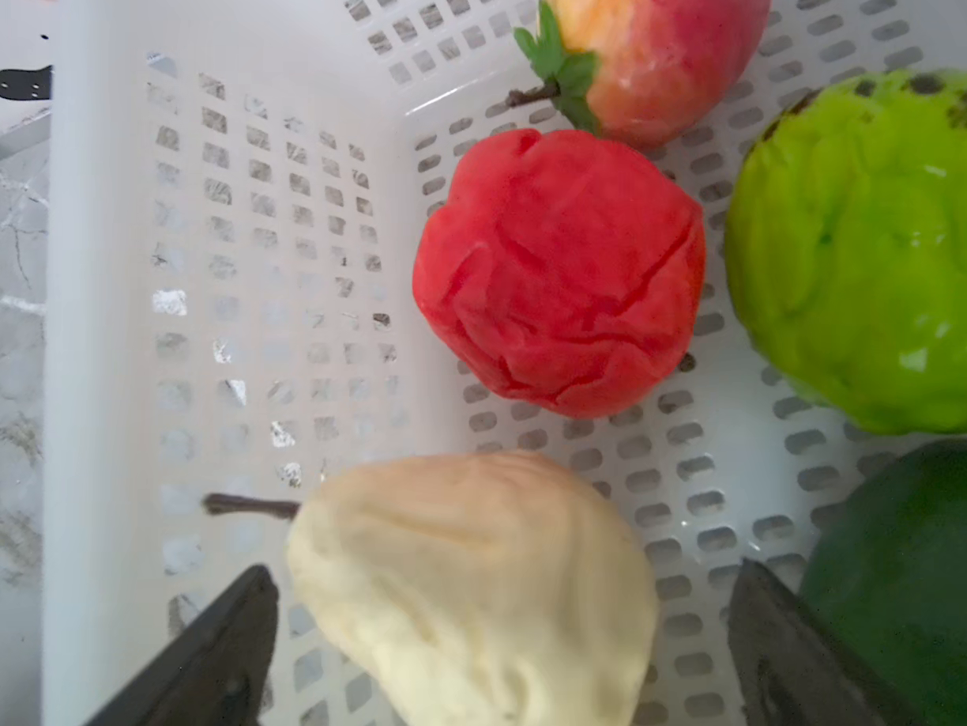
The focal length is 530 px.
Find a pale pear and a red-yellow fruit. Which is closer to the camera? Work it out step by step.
Pale pear: pixel (479, 607), depth ≈ 9.1 cm
Red-yellow fruit: pixel (653, 28), depth ≈ 13.8 cm
Compare the depths: 9.1 < 13.8
Answer: pale pear
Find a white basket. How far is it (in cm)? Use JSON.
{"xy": [103, 230], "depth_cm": 11.5}
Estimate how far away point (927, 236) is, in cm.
9.3
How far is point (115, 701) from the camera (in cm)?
6.4
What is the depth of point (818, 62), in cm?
17.0
